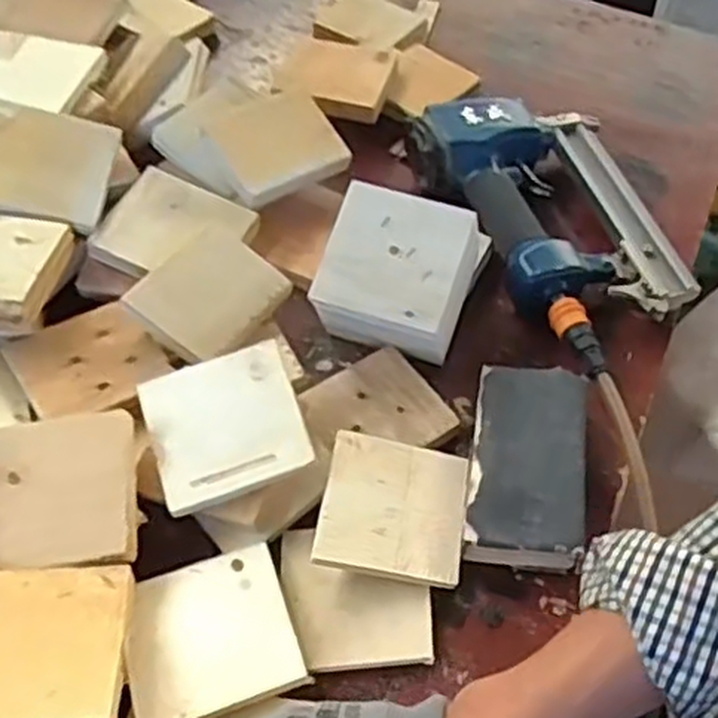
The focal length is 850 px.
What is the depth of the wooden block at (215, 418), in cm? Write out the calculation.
Edges: (151, 450), (297, 402)
Physical size ≈ 9.5 cm
Size in pixels = √((297 - 151)² + (450 - 402)²) = 154 px
Distance = focal length × physical size / size in pixels = 850 × 9.5 / 154 = 52.4 cm
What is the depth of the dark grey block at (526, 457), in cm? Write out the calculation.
Edges: (529, 367), (524, 570)
Physical size ≈ 13.6 cm
Size in pixels = √((529 - 524)² + (570 - 367)²) = 203 px
Distance = focal length × physical size / size in pixels = 850 × 13.6 / 203 = 56.9 cm
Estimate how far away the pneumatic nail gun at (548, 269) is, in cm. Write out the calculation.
Edges: (413, 121), (697, 296)
Physical size ≈ 26.6 cm
Size in pixels = √((697 - 413)² + (296 - 121)²) = 334 px
Distance = focal length × physical size / size in pixels = 850 × 26.6 / 334 = 67.7 cm
